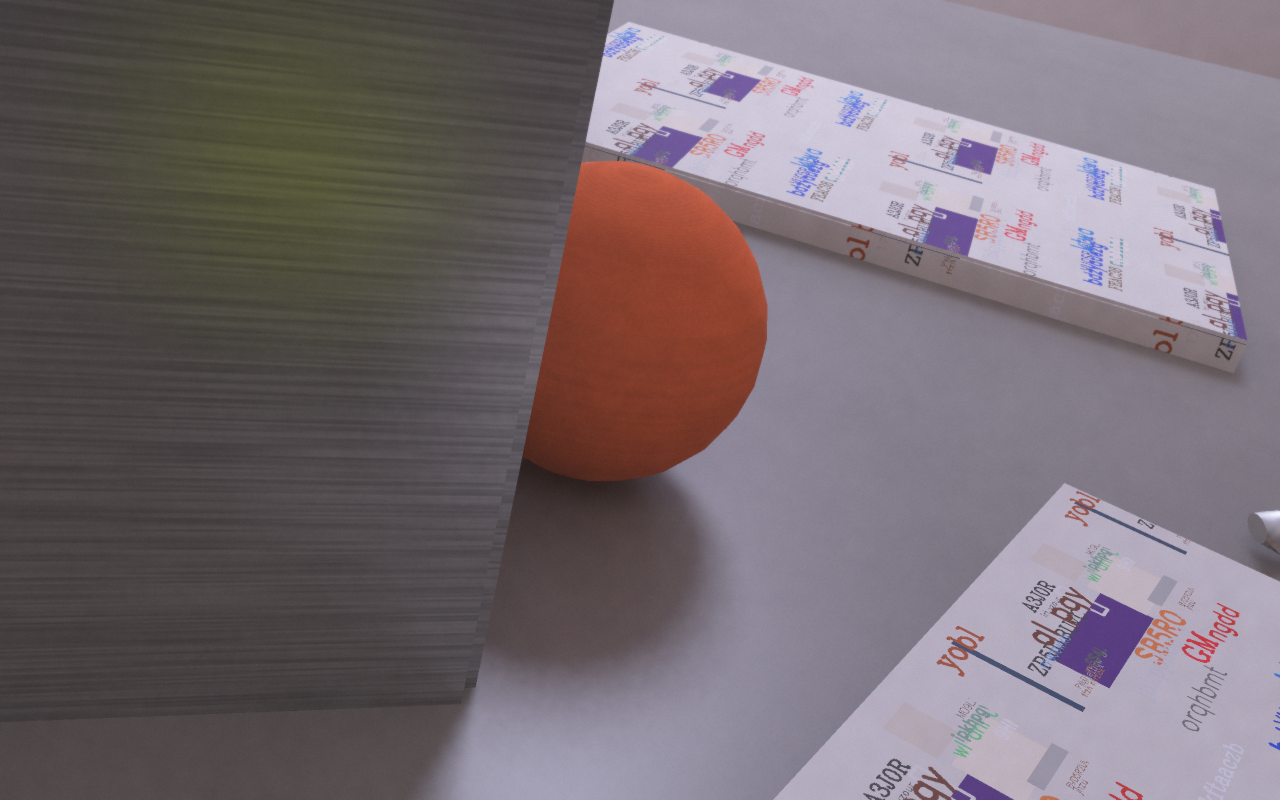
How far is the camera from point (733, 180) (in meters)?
0.413

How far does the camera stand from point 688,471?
284 mm

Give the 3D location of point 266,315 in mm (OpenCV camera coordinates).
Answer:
(-43, -10, 173)

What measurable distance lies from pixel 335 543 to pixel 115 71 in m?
0.066

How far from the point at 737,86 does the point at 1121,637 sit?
31.7 cm

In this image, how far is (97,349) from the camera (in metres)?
0.169

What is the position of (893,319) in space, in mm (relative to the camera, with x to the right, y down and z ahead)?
(63, -20, 373)

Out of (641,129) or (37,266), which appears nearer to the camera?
(37,266)

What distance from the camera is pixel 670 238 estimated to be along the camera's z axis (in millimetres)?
244

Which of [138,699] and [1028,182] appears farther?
[1028,182]

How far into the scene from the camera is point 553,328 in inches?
9.45

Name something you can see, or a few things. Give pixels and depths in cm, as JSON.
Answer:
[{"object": "ball", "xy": [645, 328], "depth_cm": 23.9}]

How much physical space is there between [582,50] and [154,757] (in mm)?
104

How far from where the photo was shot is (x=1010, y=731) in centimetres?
19.4

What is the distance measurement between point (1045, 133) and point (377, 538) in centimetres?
44.0

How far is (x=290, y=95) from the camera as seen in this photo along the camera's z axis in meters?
0.161

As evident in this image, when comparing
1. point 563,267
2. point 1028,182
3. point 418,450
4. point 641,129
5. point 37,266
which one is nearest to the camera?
point 37,266

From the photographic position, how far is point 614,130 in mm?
430
